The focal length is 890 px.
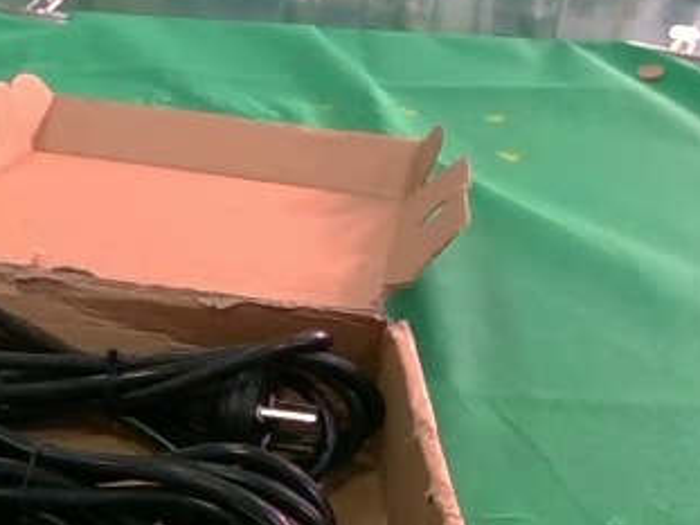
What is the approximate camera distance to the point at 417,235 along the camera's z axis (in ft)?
1.345

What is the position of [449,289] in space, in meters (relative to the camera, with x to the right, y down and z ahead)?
(0.046, 0.013, 0.435)

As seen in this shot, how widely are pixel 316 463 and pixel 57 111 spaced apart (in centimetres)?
31.1

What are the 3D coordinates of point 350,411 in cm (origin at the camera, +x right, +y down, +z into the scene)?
(-0.1, 5.4, 33.0)

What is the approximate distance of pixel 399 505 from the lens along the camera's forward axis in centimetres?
30.6

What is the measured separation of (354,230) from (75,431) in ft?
0.611

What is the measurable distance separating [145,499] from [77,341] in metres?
0.091

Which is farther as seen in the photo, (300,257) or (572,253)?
(572,253)

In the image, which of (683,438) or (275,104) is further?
(275,104)

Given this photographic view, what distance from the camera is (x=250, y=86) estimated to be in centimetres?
60.8

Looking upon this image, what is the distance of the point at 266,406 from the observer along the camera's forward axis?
0.319m

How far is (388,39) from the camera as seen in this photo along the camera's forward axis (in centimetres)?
71.1

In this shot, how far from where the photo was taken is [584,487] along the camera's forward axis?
1.124 ft

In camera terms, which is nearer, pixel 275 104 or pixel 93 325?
pixel 93 325

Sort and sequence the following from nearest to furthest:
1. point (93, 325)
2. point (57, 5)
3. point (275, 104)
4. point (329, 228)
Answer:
point (93, 325) → point (329, 228) → point (275, 104) → point (57, 5)

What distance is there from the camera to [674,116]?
619 mm

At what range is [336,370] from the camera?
0.325 m

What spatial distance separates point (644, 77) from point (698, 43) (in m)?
2.234

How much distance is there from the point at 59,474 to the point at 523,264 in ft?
0.856

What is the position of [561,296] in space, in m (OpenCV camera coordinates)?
(0.099, 0.016, 0.440)

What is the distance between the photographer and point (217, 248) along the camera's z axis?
430mm

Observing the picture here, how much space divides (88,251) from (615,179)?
30.9cm

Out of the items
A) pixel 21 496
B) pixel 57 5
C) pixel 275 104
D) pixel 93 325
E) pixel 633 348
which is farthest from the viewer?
pixel 57 5
